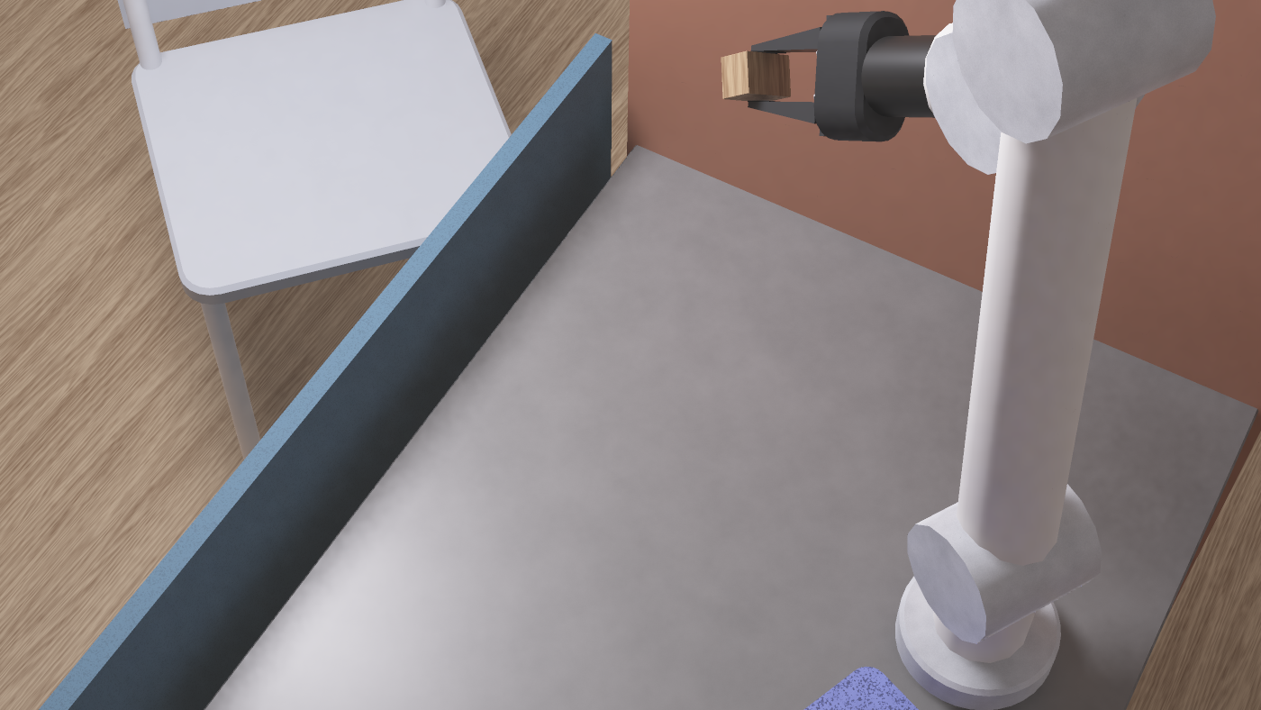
> How far away from the viewer does the block located at (756,77) sit? (in m) Digits only.
1.56
> The surface at (1100,88) is how far from the camera? (in m) Digits only.
1.11
> I need the actual distance from the surface at (985,331) to the block located at (756,77), not the on-screen one. (in m) Digits only.
0.35
> Along the viewing direction, how far away is the surface at (973,485)? (in m) Digits only.
1.44
> What distance is there between the surface at (945,596) and the surface at (973,485)? (in m) Digits only.
0.13
